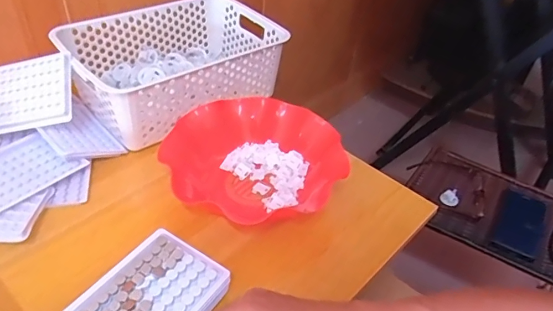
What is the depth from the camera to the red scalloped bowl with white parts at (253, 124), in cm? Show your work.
Edge pixels: (158, 160), (349, 160)
True span parallel to the image plane ≈ 25.4 cm
Apparent span = 349 - 158 = 191 px
Focal length ≈ 440 px
Distance = focal length * true span / apparent span = 440 * 25.4 / 191 = 58.5 cm
